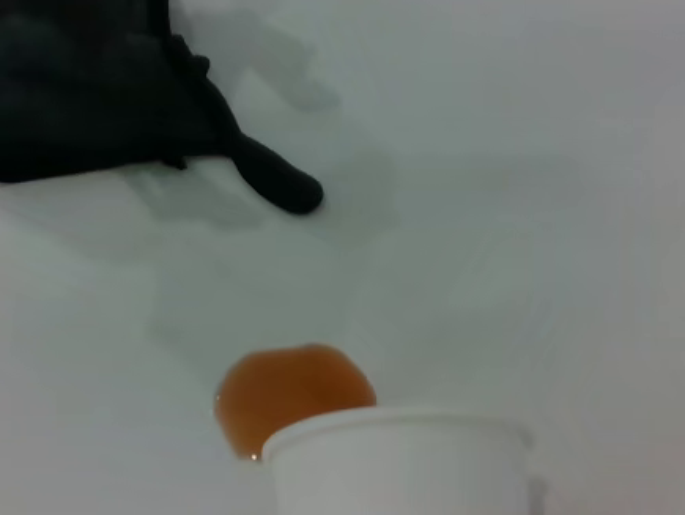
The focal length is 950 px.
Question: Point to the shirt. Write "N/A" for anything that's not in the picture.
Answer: N/A

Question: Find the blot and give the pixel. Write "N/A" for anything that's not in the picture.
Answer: (x=295, y=392)

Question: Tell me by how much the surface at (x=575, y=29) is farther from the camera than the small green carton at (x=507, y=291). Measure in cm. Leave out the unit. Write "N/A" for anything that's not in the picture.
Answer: N/A

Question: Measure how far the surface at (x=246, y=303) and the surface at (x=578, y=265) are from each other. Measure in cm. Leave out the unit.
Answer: 11.5

